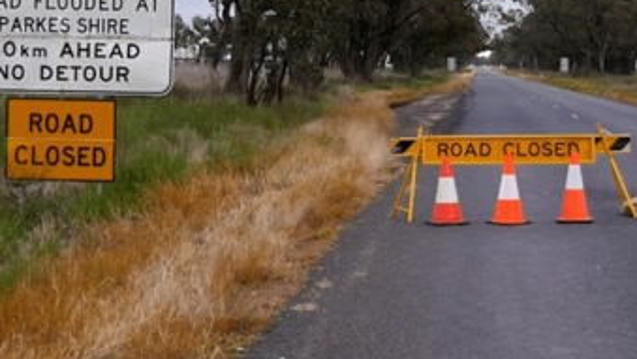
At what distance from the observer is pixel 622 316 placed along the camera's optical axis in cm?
803

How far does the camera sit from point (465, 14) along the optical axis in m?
63.6

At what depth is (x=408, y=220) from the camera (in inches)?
509

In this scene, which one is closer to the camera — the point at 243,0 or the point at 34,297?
the point at 34,297

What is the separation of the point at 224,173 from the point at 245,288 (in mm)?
6035

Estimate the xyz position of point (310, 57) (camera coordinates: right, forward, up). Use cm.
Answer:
(-23, 3464, 369)

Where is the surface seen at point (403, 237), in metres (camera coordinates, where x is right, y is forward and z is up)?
(0.85, 11.67, -0.59)

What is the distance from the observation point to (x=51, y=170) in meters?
10.1

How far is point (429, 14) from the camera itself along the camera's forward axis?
6278cm

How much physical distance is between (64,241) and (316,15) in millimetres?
16141

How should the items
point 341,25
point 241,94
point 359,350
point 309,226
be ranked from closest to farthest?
1. point 359,350
2. point 309,226
3. point 241,94
4. point 341,25

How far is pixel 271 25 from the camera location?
25.8 m

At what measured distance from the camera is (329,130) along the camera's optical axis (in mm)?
23682

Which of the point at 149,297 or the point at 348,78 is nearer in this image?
the point at 149,297

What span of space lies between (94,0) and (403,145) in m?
5.01

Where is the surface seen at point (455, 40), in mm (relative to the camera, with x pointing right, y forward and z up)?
(8902, 74257, 9019)

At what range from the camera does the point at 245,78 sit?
28936 millimetres

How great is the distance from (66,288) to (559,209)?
26.0 ft

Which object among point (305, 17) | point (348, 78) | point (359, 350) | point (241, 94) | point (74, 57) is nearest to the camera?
point (359, 350)

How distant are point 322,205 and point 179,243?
3651mm

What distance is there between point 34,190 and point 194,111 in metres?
11.6

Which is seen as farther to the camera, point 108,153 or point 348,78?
point 348,78

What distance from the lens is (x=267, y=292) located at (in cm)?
881
